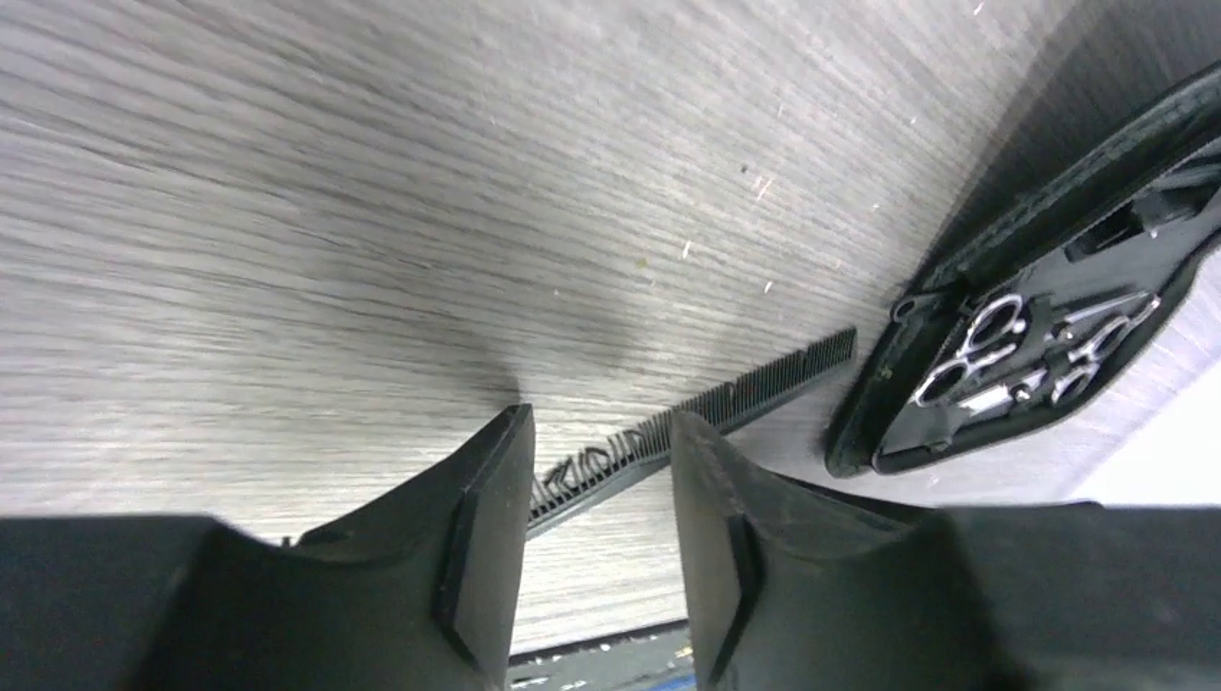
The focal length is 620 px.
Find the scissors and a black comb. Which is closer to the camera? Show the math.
Scissors: at (998, 320), depth ≈ 23.2 cm
Black comb: at (595, 474), depth ≈ 18.7 cm
Comparison: 18.7 < 23.2
Closer to the camera: black comb
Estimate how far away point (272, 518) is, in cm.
13.8
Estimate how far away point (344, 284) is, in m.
0.111
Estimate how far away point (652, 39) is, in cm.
10.9
